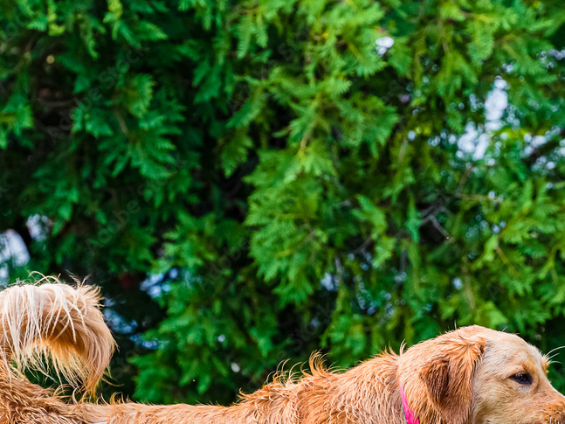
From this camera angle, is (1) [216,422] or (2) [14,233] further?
(2) [14,233]

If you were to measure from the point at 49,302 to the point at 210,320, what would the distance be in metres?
4.66

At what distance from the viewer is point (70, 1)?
12.2 metres

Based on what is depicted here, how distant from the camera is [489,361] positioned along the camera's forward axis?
7602 millimetres

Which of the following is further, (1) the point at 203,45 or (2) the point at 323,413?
(1) the point at 203,45

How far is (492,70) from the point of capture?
12.4m

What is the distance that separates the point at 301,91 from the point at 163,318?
278 cm

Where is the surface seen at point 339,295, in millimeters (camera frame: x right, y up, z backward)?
(439, -641, -12445)

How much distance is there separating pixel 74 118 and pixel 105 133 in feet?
0.87

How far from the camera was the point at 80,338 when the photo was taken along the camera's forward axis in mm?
8069

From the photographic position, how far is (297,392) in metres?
8.19

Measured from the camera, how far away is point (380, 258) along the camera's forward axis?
11.9 m

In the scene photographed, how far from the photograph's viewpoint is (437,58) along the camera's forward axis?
12.6 metres

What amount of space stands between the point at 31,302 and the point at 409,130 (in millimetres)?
5683

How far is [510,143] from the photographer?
492 inches

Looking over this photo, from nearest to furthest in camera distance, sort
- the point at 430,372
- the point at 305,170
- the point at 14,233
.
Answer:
the point at 430,372, the point at 305,170, the point at 14,233

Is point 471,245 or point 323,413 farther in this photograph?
point 471,245

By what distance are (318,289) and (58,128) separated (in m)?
2.70

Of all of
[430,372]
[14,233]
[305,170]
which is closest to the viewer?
[430,372]

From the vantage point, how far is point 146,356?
40.9ft

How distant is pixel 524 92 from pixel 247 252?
2.88m

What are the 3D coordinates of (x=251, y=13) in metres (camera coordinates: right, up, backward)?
(-0.24, 1.53, -12.46)

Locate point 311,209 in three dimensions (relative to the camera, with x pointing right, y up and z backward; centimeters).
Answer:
(21, 2, -1195)
